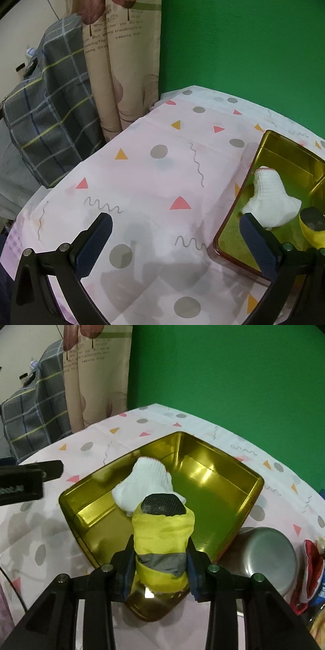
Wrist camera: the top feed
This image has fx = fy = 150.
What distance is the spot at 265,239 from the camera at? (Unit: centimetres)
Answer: Around 6.5 cm
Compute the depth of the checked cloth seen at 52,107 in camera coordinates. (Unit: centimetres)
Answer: Around 42.3 cm
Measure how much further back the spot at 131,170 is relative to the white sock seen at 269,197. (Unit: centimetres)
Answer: Around 9.7 cm
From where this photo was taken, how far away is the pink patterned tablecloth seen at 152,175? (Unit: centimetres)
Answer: Around 24.7 cm
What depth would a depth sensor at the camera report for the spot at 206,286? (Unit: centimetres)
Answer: Around 13.2 cm
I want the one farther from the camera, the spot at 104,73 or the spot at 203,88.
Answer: The spot at 203,88
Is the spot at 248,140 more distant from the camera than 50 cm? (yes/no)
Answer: No
